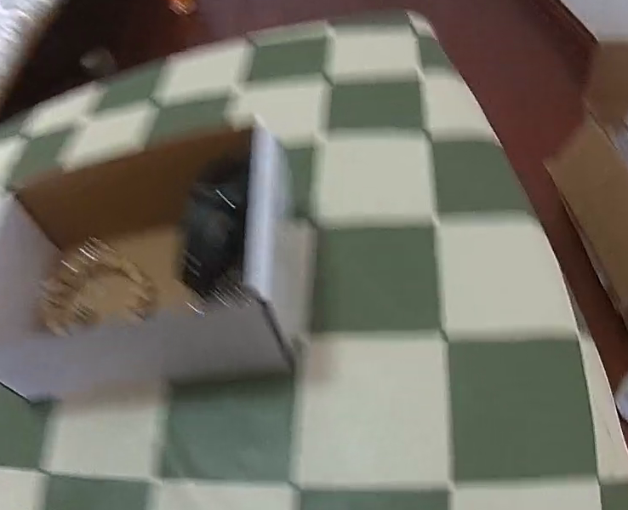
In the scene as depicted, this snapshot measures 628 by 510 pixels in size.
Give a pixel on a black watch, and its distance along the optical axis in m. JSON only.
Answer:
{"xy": [214, 223], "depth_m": 0.272}

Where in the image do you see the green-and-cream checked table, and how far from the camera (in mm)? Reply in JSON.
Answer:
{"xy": [374, 350], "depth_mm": 266}

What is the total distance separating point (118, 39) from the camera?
1.50 metres

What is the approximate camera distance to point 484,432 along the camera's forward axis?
0.23 meters

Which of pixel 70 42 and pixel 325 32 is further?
pixel 70 42

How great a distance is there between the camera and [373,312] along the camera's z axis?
27.9 cm

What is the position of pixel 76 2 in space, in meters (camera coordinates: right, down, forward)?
(-0.955, -1.087, 1.824)

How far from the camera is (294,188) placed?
1.127ft

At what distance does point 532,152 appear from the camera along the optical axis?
0.94 metres

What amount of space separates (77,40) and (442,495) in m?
1.83

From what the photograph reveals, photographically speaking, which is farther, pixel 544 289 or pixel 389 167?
pixel 389 167

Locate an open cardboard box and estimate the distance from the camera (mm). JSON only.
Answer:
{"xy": [146, 350], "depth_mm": 242}

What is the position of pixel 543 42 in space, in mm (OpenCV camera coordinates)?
(563, -581, 1190)

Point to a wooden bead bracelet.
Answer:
(94, 285)

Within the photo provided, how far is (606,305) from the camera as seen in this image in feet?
2.38

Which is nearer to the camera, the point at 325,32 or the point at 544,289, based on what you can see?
the point at 544,289

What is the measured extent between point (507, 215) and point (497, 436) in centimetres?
13.9

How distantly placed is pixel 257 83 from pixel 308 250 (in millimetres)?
191

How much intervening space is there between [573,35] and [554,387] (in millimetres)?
1234

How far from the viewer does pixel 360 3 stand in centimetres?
138.2

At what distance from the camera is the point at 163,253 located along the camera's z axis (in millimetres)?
327
